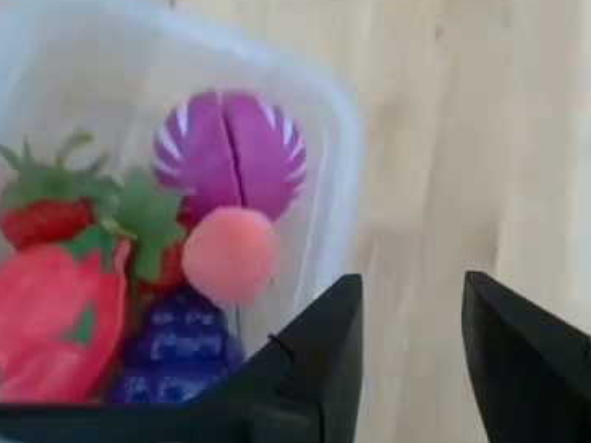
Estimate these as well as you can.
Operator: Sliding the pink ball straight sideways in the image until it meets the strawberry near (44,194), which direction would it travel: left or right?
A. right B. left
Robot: B
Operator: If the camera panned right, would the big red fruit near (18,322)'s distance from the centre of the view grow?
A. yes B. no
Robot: A
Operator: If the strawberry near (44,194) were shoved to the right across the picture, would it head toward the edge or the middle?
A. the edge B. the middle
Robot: B
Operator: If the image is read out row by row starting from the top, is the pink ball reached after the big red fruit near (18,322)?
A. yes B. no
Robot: B
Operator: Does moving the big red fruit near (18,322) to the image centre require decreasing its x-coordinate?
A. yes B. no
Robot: B
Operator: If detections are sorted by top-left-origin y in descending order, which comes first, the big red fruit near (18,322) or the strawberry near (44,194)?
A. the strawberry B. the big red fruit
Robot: B
